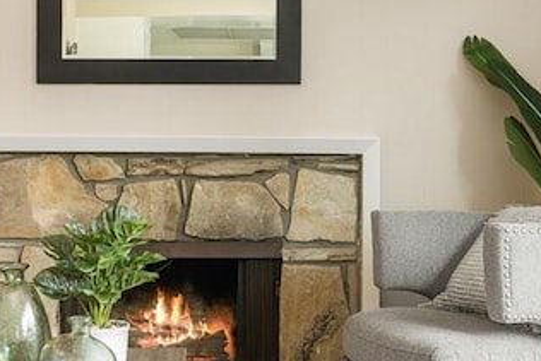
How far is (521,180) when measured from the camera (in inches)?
149

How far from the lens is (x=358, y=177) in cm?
376

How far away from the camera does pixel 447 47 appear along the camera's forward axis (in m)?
3.78

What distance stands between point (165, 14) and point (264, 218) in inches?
35.9

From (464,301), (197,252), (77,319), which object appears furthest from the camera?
(197,252)

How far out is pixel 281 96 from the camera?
3772 millimetres

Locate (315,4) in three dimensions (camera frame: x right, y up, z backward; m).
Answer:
(0.18, 0.71, -3.77)

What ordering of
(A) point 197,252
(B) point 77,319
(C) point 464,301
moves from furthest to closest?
1. (A) point 197,252
2. (C) point 464,301
3. (B) point 77,319

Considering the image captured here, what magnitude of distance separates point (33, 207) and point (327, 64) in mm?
1320

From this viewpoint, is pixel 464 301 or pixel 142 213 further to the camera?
pixel 142 213

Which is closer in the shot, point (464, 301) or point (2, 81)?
point (464, 301)

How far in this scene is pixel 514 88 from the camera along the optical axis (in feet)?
11.6

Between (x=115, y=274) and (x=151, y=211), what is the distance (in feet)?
5.30

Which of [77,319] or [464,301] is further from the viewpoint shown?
[464,301]

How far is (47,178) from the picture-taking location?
12.3 feet

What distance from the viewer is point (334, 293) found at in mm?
3764

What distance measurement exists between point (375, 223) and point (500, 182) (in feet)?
2.98

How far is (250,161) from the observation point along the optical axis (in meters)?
3.77

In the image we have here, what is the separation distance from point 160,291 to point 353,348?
1.29 meters

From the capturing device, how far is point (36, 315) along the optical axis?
2176 millimetres

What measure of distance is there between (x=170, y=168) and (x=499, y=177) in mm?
1326

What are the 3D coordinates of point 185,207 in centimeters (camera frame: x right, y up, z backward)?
(-34, -11, -377)

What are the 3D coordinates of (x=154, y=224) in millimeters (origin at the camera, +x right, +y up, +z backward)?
(-465, -179, -3762)
